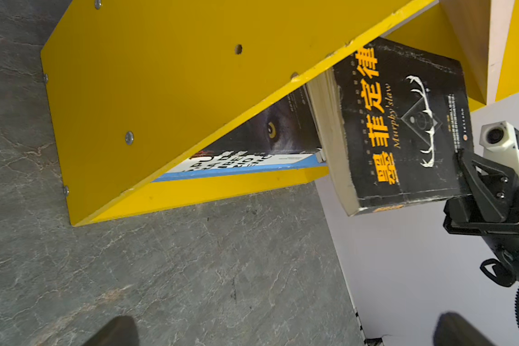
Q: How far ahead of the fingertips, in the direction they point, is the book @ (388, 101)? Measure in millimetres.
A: Roughly 203 mm.
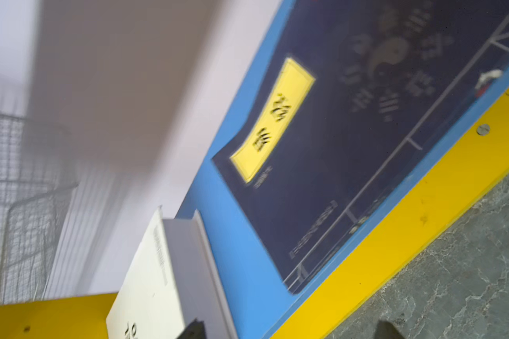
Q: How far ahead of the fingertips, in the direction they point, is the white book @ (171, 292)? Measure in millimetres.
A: Roughly 104 mm.
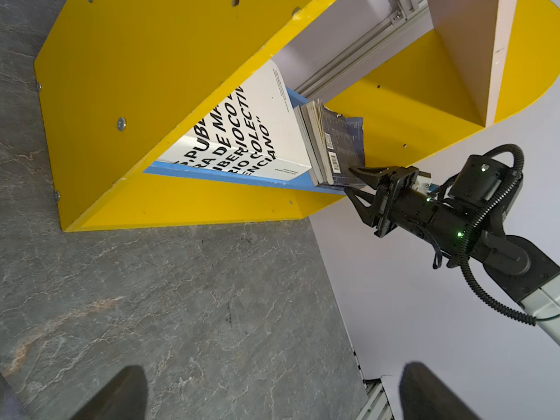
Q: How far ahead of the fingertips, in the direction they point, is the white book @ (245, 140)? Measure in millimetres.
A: Roughly 239 mm.
